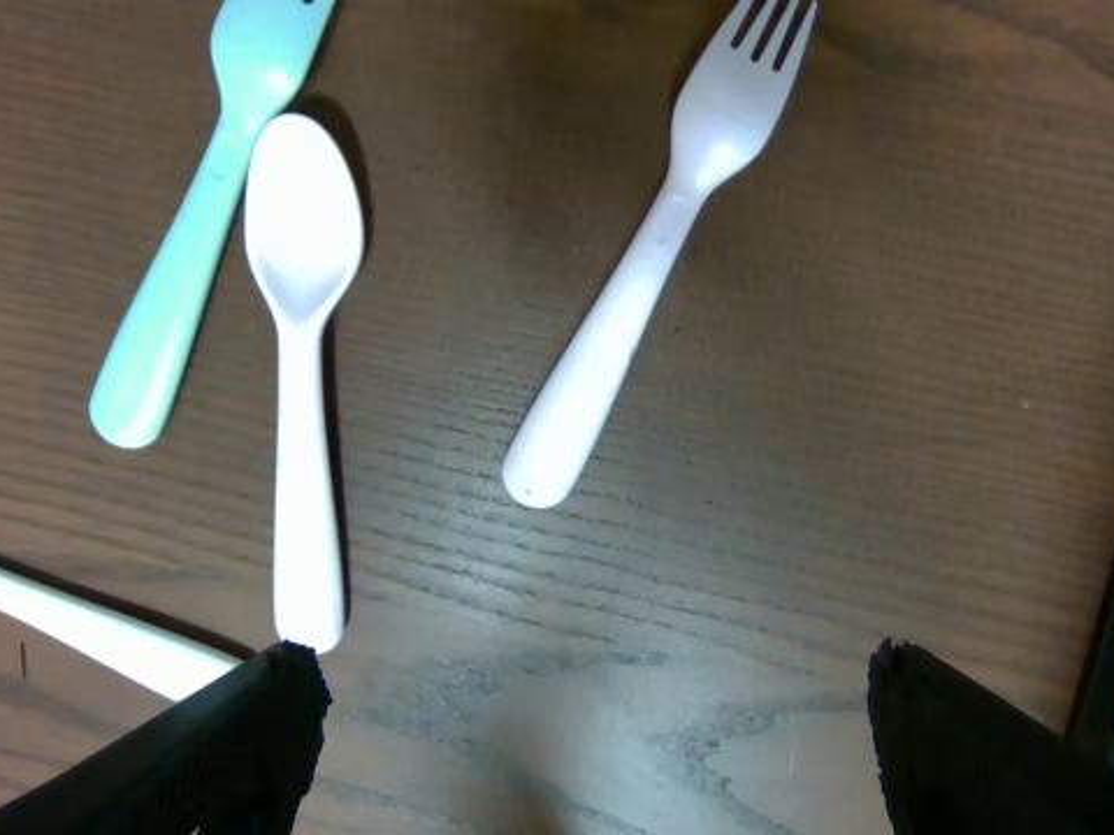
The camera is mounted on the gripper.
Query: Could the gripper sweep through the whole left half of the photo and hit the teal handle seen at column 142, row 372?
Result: yes
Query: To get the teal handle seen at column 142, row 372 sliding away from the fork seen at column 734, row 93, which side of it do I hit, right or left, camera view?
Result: right
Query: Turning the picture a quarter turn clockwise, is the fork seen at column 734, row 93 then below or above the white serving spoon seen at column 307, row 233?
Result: below
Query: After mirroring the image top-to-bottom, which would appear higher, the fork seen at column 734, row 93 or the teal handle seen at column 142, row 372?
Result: the teal handle
